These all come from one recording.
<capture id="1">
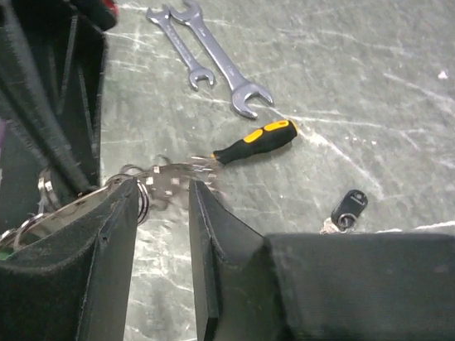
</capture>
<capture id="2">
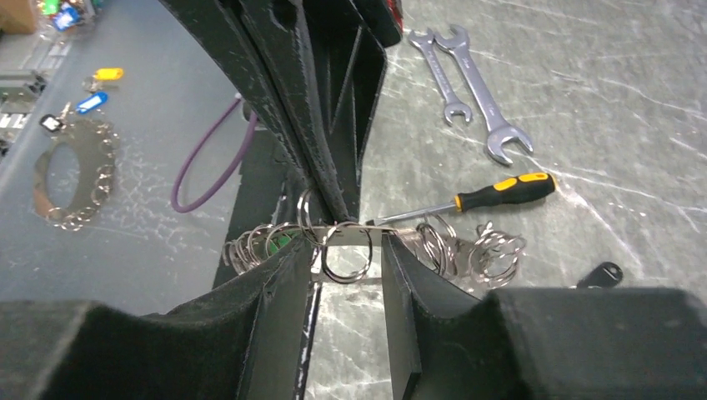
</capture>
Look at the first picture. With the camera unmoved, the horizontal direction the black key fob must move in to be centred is left.
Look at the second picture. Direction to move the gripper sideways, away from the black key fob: left.
